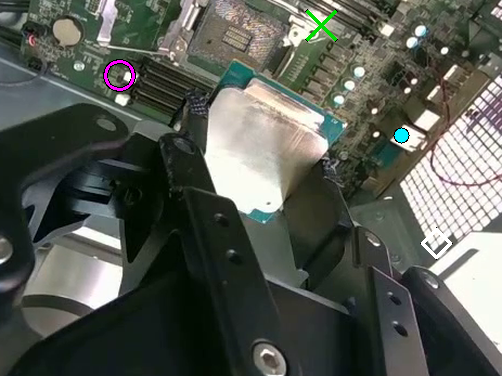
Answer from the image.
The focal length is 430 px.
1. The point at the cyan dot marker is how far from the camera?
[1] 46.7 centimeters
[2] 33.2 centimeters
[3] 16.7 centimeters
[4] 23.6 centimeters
[2]
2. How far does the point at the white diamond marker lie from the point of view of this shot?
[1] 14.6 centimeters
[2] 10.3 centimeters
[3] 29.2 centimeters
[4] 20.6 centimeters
[3]
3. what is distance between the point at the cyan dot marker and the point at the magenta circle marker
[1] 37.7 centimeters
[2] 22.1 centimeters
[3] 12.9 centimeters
[2]
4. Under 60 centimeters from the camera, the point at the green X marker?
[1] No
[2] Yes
[2]
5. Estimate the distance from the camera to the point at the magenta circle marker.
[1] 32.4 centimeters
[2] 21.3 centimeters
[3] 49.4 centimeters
[1]
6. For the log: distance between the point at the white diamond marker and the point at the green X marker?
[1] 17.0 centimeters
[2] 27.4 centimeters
[1]
